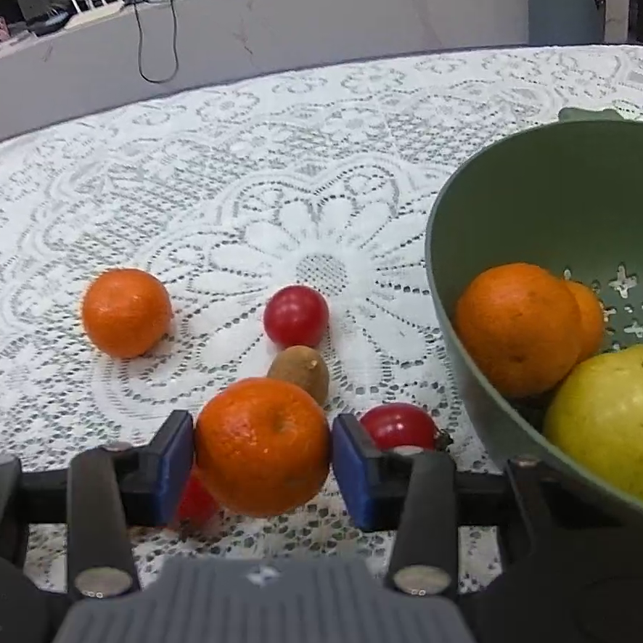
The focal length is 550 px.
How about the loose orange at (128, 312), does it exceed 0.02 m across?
Yes.
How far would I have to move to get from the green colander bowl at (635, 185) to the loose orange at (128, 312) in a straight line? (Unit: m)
0.256 m.
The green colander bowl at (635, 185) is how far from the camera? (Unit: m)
0.215 m.
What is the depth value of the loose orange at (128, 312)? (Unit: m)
0.258 m.
